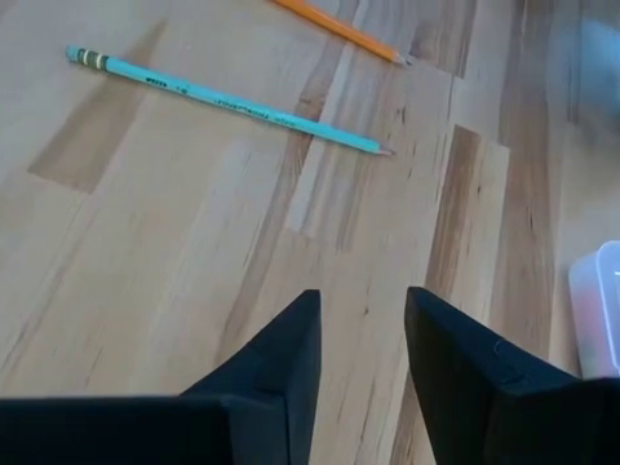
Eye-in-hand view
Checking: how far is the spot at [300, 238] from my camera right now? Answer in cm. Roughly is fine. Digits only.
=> 23
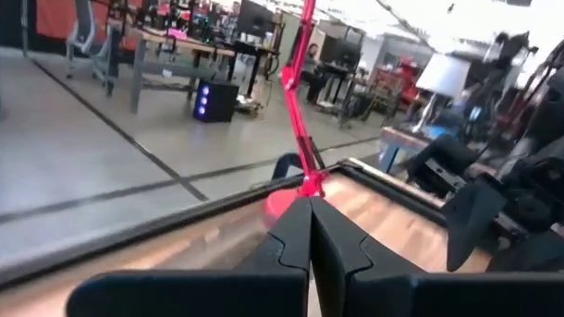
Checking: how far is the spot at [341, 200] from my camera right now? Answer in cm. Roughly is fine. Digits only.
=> 68
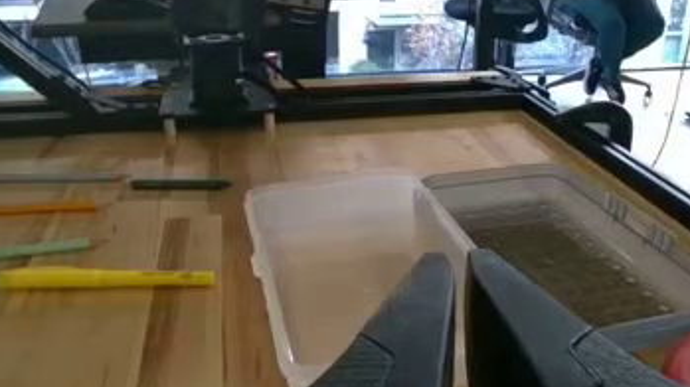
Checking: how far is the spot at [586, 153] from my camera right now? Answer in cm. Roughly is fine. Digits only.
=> 64
